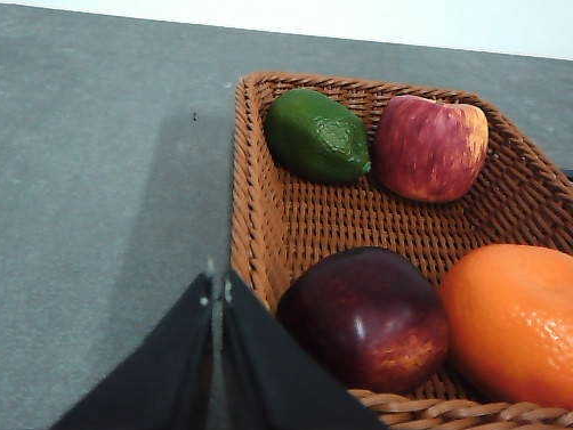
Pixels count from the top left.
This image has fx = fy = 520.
Tell me how wide the green fruit at <317, 135> is. Reply in plain English. About 5.9 cm.
how far away is the green fruit at <317, 135> from the camera in this shot
Reply in plain English. The camera is 35.0 cm from the green fruit at <317, 135>.
the depth at the orange? Reply in plain English. It's about 20.6 cm away.
How far does the green fruit at <317, 135> extend at its longest? Reply in plain English. 8.3 cm, roughly.
Tell me the distance from the viewpoint to the dark red fruit at <365, 318>. Reply in plain English. 19.6 cm from the camera.
From this vantage point, how far off is the basket? Reply in plain English. Its depth is about 25.6 cm.
What's the distance between the dark red fruit at <365, 318> and the basket at <258, 199>? Reply in plain English. The distance is about 8.1 cm.
